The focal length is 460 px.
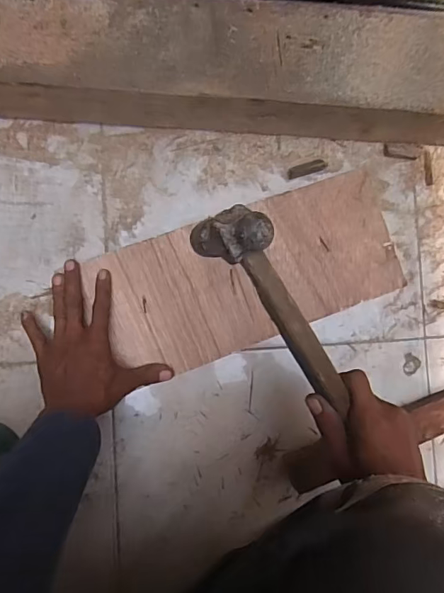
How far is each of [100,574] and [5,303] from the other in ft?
1.10

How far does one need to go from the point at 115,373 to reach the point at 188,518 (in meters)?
0.20

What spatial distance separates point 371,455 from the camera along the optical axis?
1.206ft

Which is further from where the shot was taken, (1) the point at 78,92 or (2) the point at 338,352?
(2) the point at 338,352

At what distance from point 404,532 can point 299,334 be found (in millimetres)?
157

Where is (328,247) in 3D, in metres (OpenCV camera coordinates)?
(0.132, -0.061, 0.573)

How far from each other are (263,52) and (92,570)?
619 millimetres

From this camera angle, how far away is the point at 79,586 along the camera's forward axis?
532 mm

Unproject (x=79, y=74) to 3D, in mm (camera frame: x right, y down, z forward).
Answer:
(-148, -231, 481)

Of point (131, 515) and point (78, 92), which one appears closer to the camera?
point (78, 92)

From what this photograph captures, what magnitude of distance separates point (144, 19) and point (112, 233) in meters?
0.23

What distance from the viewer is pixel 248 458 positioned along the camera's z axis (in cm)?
56.1

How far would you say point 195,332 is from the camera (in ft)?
1.80

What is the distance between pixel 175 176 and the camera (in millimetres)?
573

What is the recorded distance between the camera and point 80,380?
1.559 ft

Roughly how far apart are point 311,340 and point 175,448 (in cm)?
26.8

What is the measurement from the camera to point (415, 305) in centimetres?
59.7

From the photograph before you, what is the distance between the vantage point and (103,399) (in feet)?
1.55

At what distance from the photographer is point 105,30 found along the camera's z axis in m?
0.49

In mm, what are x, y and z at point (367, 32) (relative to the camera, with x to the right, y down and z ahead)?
(166, -301, 526)

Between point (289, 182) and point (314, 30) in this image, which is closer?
point (314, 30)
